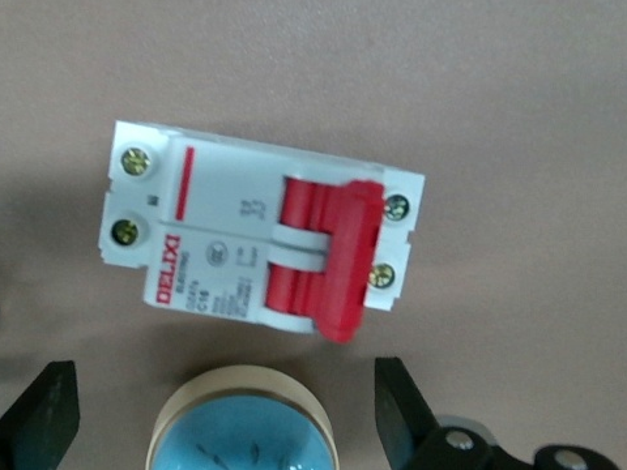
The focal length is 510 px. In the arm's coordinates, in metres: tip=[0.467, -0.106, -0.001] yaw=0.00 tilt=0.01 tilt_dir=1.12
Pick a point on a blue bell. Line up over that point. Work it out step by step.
Blue bell: pixel (242, 451)
Going straight down, the gripper lands at: (227, 356)
Error right in the picture ≈ 0.006 m
Error up in the picture ≈ -0.015 m
Picture right, in the arm's axes = (cos(yaw), sin(yaw)) = (cos(0.00), sin(0.00)) = (1.000, 0.000)
Picture up, in the arm's axes = (-sin(yaw), cos(yaw)) = (0.000, 1.000)
Move = error right × picture right + error up × picture up = 0.006 × (1.000, 0.000) + (-0.015) × (0.000, 1.000) = (0.006, -0.015) m
Target = tip + move = (0.467, -0.106) + (0.006, -0.015) = (0.473, -0.121) m
Length of the move = √(0.006² + (-0.015)²) = 0.016 m
Already lined up (within 0.02 m)? 0.016 < 0.02, so yes
